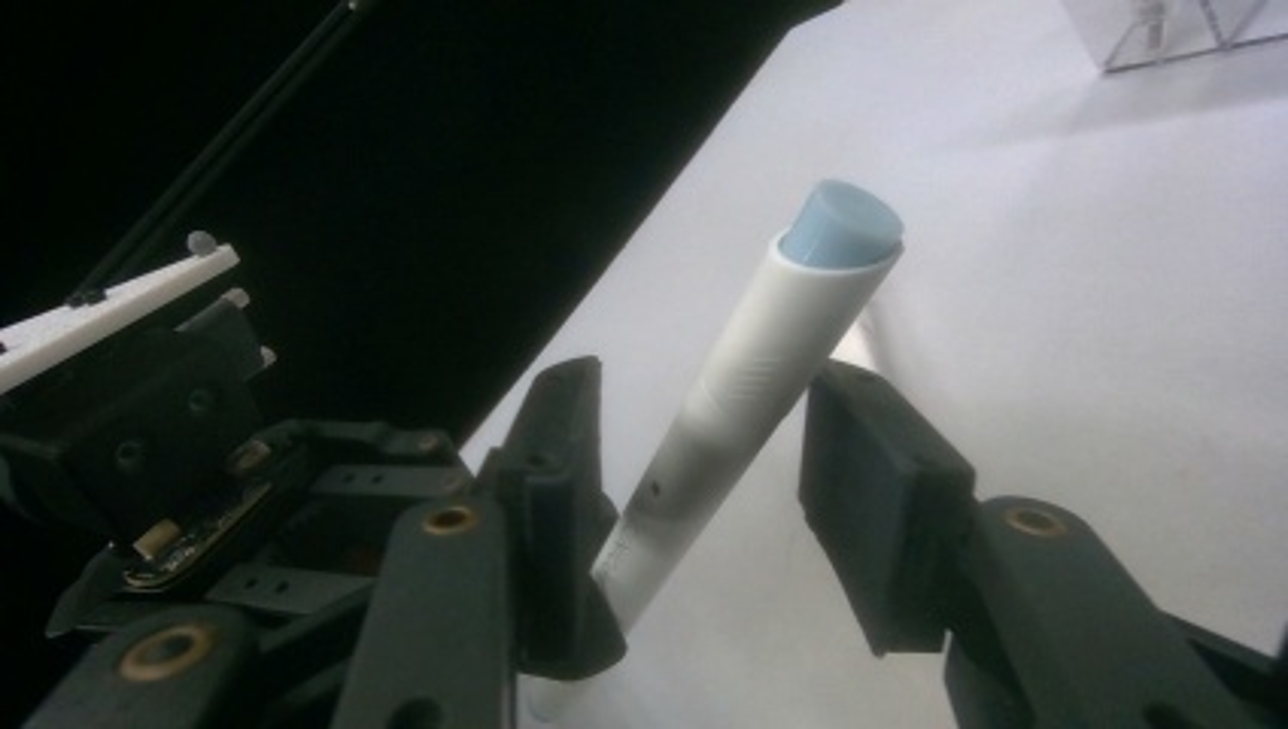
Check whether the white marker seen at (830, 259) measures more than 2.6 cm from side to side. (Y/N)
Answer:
N
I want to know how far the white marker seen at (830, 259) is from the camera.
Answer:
7.2 cm
